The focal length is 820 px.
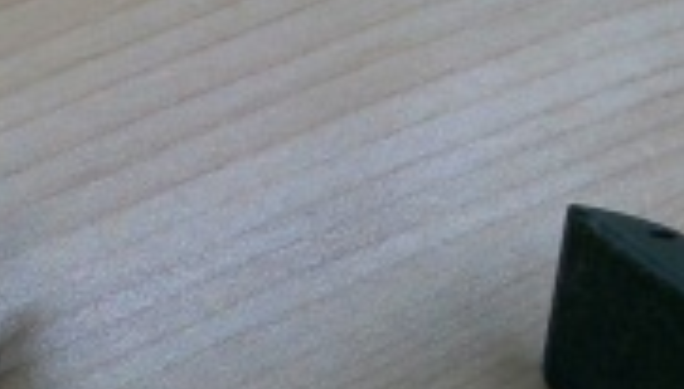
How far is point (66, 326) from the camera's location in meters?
0.11

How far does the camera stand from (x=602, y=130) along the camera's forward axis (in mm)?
135

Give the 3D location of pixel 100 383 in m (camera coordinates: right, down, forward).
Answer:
(-0.031, 0.025, 0.103)

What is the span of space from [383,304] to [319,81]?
3.8cm

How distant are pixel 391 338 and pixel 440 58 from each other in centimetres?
4.9

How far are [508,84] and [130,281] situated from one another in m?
0.07

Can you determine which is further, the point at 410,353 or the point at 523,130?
the point at 523,130

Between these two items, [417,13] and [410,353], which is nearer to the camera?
[410,353]

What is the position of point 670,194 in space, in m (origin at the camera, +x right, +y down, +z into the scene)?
(0.048, 0.000, 0.131)

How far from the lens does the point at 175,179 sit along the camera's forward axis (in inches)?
4.69

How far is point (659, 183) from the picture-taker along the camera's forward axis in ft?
0.43

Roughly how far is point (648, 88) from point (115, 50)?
8.5cm

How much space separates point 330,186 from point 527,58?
0.04 meters

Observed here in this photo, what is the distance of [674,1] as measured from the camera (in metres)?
0.15

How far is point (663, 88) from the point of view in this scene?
0.14 meters

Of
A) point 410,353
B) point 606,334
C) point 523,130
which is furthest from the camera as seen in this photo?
point 523,130

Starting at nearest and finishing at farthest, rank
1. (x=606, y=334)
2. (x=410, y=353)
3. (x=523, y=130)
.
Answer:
(x=606, y=334) < (x=410, y=353) < (x=523, y=130)

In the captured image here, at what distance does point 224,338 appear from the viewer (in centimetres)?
10.9

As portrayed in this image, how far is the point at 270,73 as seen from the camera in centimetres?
13.1

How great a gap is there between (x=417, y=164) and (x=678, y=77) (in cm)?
4.7

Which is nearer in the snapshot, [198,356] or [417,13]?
[198,356]

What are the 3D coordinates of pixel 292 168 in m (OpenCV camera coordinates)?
(-0.008, -0.004, 0.123)

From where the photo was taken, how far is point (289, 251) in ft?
0.38
